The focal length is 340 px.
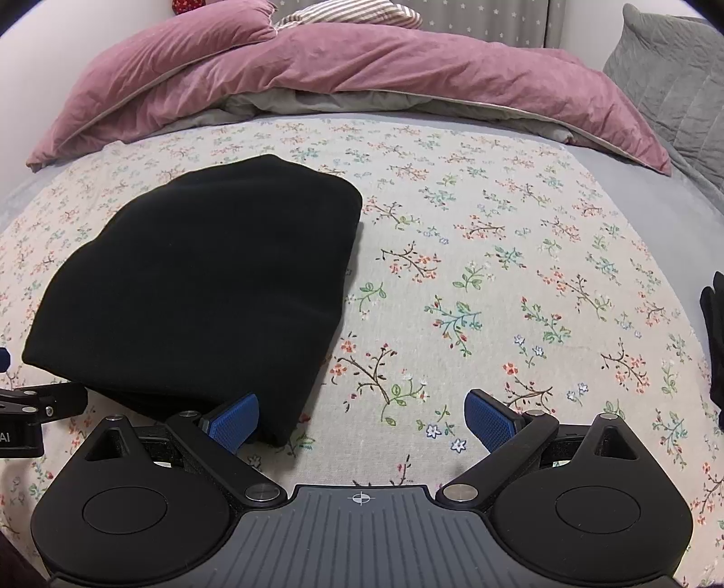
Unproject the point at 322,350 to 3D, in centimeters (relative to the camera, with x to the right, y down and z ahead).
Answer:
(-2.6, 2.1, 19.6)

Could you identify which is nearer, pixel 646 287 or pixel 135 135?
pixel 646 287

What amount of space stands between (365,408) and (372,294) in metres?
0.09

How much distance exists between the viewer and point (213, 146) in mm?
479

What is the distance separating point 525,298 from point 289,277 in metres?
0.18

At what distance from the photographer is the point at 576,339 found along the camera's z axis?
22.4 cm

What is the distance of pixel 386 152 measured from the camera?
0.45 metres

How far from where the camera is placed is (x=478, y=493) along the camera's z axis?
5.7 cm

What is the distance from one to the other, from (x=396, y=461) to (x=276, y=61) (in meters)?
0.70

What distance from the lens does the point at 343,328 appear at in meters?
0.22

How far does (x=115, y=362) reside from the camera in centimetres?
13.3

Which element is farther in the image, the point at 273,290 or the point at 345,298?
the point at 345,298

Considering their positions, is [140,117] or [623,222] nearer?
[623,222]

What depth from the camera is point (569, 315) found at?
0.24 m

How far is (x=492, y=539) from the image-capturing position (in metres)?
0.04

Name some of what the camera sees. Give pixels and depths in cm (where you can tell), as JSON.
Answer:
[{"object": "floral sheet", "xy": [498, 272], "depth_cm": 27.3}, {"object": "grey quilted cushion", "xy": [669, 87]}]

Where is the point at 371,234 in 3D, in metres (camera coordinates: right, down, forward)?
(0.004, -0.072, 0.300)

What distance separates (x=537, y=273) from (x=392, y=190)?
18.6 cm
